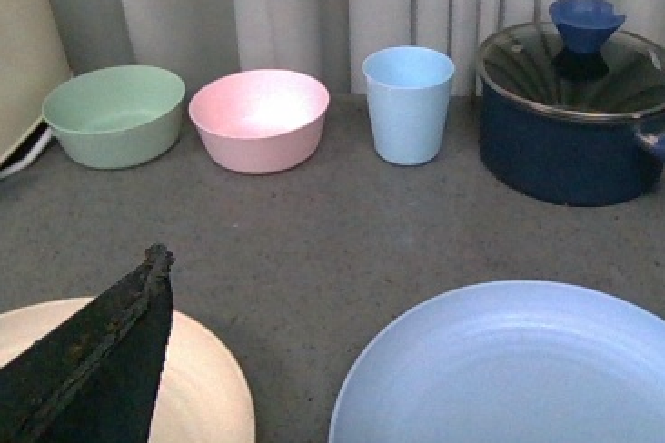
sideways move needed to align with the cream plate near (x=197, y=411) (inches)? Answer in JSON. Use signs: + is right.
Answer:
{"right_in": -4.7}
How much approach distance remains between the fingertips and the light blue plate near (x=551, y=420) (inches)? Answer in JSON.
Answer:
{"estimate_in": 7.3}
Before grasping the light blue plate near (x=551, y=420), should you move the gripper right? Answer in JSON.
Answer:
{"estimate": true}
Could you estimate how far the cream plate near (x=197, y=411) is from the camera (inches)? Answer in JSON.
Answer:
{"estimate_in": 15.1}
